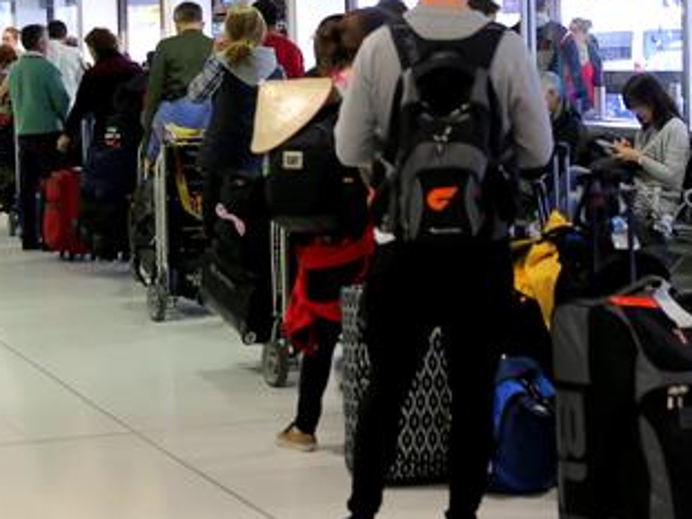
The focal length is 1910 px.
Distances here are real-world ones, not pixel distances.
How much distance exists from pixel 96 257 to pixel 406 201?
760cm

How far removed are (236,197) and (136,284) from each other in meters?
3.63

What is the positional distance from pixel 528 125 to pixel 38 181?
332 inches

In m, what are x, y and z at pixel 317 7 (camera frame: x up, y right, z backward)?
(3.77, -0.44, -28.68)

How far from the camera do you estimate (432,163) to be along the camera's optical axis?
183 inches

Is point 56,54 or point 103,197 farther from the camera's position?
point 56,54

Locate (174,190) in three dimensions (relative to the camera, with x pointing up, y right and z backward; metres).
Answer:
(0.35, -0.86, -9.53)

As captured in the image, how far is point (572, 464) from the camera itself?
472 centimetres

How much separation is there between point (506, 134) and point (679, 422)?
830mm

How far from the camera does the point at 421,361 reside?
5.32 meters

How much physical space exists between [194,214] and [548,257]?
398 centimetres

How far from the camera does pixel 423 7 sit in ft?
15.9

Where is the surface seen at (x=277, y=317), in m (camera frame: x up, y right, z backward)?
(-0.23, -0.28, -7.75)

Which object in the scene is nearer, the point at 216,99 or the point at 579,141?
the point at 216,99

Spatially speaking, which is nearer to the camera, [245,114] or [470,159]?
[470,159]

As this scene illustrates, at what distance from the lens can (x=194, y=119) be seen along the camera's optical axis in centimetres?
959

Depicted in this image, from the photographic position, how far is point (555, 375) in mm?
4773

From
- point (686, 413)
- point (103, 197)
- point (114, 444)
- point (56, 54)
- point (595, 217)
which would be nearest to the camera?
point (686, 413)

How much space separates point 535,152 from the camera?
487 cm

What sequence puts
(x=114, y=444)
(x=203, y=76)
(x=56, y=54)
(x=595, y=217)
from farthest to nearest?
(x=56, y=54) > (x=203, y=76) > (x=114, y=444) > (x=595, y=217)

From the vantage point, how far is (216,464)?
6.37 m

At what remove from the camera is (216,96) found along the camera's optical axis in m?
7.88

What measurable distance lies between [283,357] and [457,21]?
3207 millimetres
